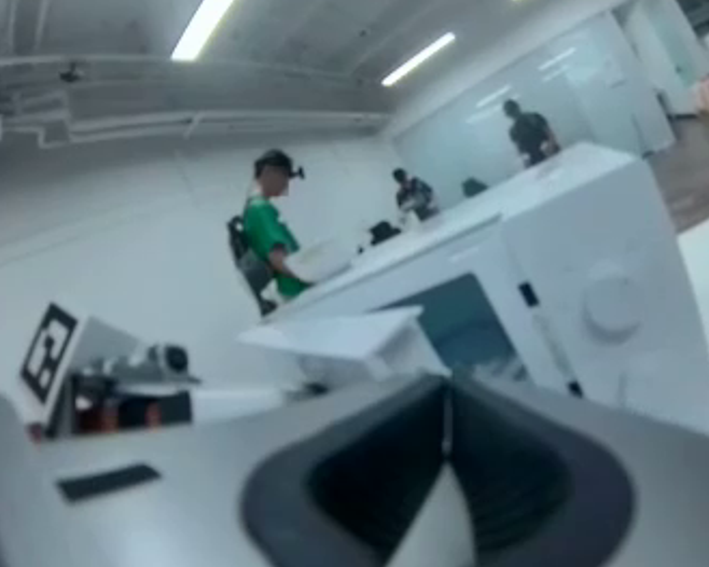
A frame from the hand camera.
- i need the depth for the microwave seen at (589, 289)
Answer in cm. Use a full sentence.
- The microwave seen at (589, 289) lies at roughly 16.0 cm from the camera.
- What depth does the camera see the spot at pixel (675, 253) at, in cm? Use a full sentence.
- The camera sees the spot at pixel (675, 253) at a depth of 12.7 cm.
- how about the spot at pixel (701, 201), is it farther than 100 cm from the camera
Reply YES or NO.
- YES
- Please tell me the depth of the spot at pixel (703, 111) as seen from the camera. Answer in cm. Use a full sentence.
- Along the camera's viewing axis, the spot at pixel (703, 111) is 180.0 cm out.
